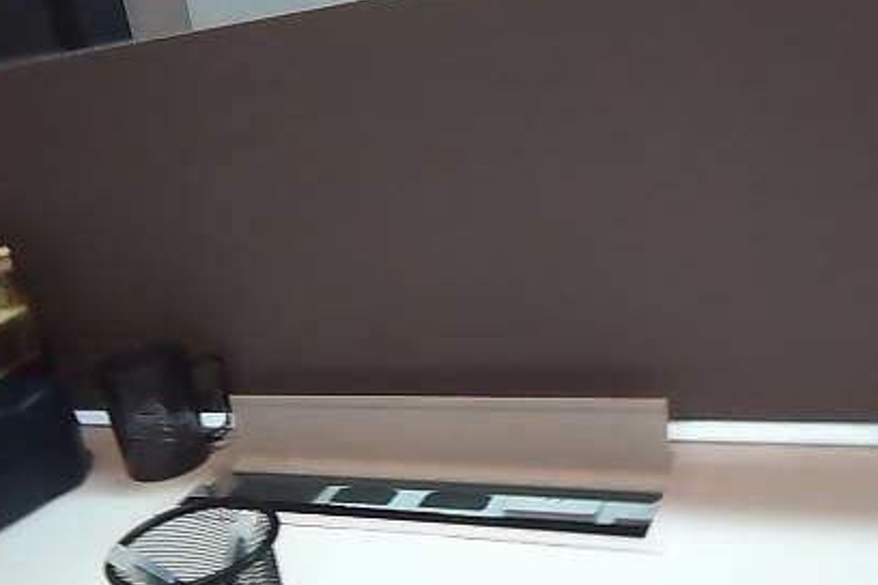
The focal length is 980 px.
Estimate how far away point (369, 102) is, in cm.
70.6
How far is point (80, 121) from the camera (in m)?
0.82
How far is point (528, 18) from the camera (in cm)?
63.8
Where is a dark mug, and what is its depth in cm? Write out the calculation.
Location: (156, 405)
Edge pixels: (152, 345), (191, 468)
Size in pixels = sqrt((191 - 152)**2 + (468 - 345)**2) = 129 px
Real size ~ 11.1 cm
Distance = focal length * real size / size in pixels = 980 * 11.1 / 129 = 84.3 cm
